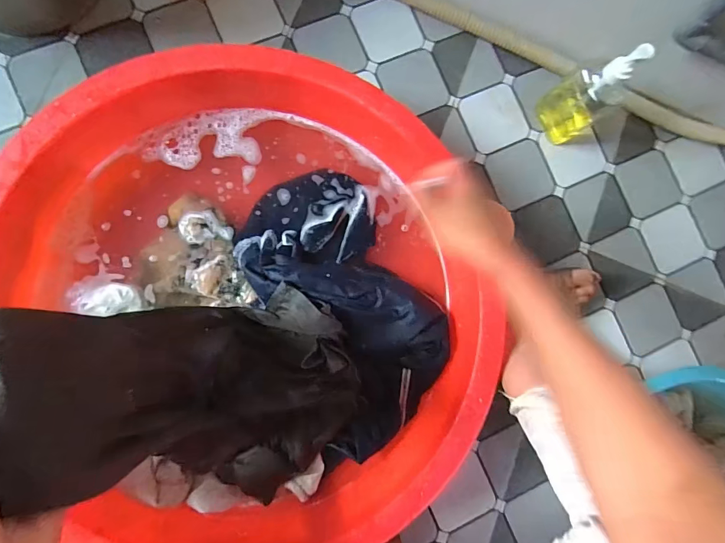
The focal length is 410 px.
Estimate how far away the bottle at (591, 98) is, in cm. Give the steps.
Opposite edges: (544, 134), (653, 45)
Real size: about 21.2 cm
Apparent size = sqrt((653 - 544)^2 + (134 - 45)^2) = 141 px
Depth = focal length * real size / apparent size = 410 * 21.2 / 141 = 61.6 cm
